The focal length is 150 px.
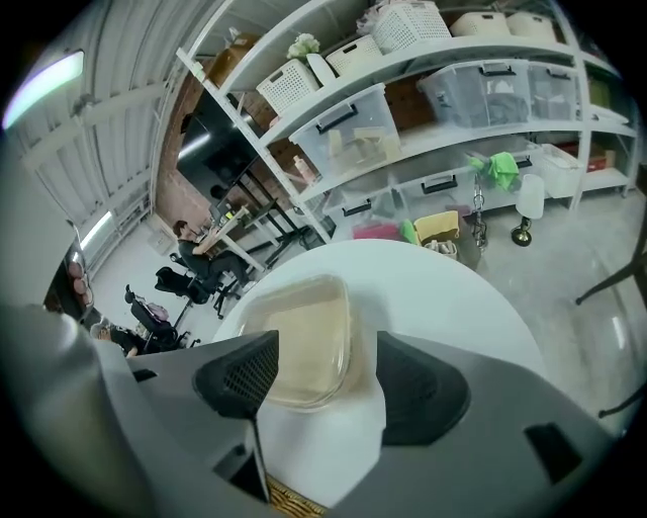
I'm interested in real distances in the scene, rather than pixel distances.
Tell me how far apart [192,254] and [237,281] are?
917 millimetres

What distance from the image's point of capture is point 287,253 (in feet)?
6.363

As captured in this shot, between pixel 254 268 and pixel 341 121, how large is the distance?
2.185m

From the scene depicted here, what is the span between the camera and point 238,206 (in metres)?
2.024

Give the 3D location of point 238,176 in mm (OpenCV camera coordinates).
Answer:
(-773, -751, 1187)

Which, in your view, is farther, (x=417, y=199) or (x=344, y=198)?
(x=344, y=198)

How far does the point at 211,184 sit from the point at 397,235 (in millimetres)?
1829

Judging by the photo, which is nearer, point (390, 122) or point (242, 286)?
point (390, 122)

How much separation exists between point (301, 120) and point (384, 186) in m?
0.600

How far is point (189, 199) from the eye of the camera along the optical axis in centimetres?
222.0

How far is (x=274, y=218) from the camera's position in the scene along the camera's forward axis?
2029 mm

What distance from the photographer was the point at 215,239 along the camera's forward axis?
158.9 cm

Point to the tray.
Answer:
(303, 340)

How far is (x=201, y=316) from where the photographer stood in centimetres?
227.6

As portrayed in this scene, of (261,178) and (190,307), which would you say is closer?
(261,178)

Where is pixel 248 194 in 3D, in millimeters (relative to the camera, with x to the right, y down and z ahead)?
(-815, -701, 1493)

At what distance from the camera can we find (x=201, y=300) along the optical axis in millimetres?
1701

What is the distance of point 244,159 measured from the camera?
1031 mm
